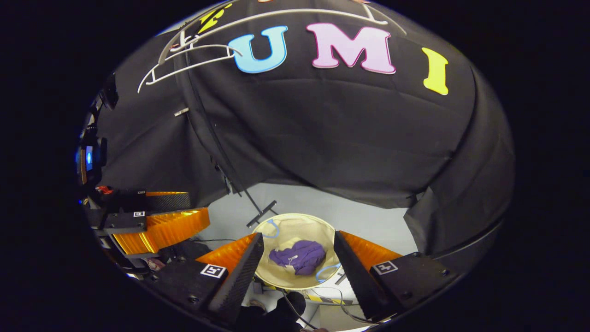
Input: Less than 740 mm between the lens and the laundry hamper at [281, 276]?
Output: yes
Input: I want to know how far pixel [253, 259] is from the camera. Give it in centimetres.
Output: 10.4 cm
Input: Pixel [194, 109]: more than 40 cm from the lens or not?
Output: yes
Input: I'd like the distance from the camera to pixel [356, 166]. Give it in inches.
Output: 31.9 in
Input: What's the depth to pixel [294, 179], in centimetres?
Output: 108.1 cm
